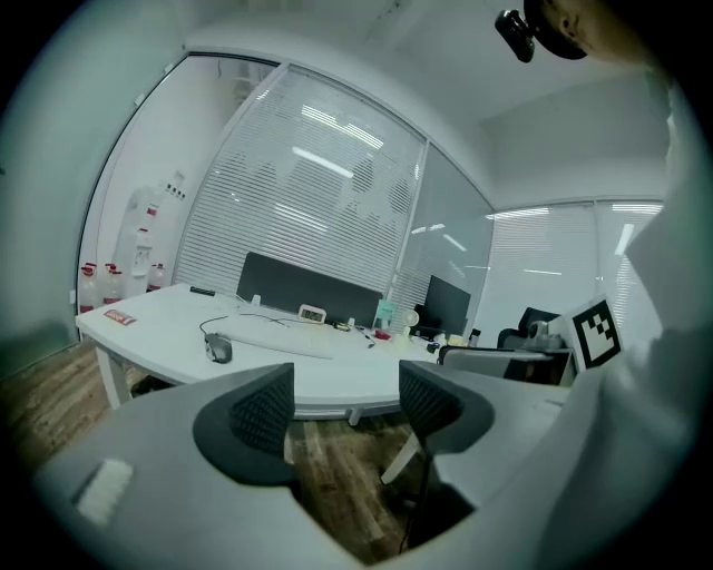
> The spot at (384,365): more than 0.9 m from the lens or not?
No.
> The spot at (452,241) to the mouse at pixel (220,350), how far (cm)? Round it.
~166 cm.
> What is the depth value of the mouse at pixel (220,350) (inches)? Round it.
~12 in.
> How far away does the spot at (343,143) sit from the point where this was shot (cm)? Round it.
~90 cm.
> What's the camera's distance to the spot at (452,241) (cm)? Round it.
~135 cm.
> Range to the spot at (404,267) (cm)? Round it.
~115 cm.
